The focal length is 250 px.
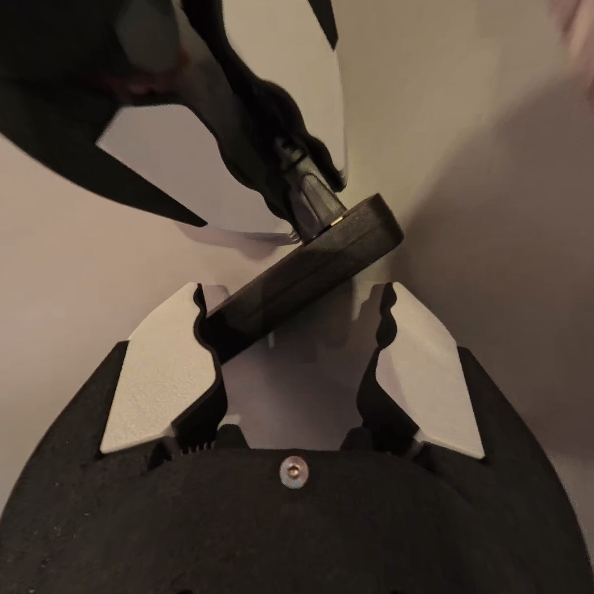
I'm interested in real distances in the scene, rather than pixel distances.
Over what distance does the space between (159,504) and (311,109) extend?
124 millimetres

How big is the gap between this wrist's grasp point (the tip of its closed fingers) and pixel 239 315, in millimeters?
40

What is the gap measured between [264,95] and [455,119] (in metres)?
0.10

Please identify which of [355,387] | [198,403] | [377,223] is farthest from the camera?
[355,387]

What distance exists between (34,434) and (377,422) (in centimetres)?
25.4

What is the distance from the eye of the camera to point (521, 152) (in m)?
0.13

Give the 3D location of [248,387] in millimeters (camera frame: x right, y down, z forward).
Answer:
(-33, 61, 169)

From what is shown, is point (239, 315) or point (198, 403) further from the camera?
point (239, 315)

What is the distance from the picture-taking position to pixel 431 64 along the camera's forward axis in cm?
12.6

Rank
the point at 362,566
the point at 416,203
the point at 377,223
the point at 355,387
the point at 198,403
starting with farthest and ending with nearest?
the point at 355,387 > the point at 416,203 > the point at 377,223 > the point at 198,403 > the point at 362,566

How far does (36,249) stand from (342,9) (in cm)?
22.0

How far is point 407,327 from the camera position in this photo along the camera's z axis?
0.09 meters

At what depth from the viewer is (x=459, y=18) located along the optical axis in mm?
122

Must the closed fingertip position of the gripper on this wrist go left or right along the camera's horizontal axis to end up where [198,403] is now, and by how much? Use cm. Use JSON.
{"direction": "left", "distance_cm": 2.5}

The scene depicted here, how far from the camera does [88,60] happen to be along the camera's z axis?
0.198 feet

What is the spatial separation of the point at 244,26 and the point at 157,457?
0.382 feet

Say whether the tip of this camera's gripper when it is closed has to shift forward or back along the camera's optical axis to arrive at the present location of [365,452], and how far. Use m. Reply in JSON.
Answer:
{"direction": "back", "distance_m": 0.091}

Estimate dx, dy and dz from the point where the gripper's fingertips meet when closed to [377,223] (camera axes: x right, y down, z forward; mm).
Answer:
(34, -22, -40)

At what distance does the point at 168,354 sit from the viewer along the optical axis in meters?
0.08

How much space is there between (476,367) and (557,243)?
12.2 centimetres

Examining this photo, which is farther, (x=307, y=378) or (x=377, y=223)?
(x=307, y=378)

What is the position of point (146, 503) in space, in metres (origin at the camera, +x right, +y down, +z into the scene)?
(-0.027, 0.037, 0.045)

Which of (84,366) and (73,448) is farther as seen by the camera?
(84,366)

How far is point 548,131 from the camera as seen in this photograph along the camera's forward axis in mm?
130

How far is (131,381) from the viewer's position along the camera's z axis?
0.233ft

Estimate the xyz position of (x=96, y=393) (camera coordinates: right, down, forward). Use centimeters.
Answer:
(-5.5, 2.6, 6.8)

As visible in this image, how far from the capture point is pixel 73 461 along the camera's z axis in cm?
5.4
